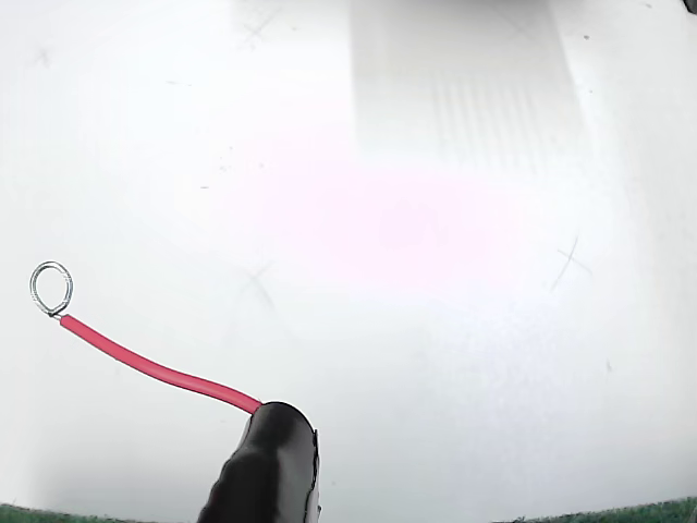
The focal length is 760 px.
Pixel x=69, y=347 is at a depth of 24.4 centimetres.
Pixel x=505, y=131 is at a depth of 27.9 centimetres.
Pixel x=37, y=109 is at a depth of 28.7 centimetres.
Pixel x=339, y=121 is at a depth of 28.1 centimetres.
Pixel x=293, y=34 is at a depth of 29.9 centimetres.
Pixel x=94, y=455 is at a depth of 23.0 centimetres.
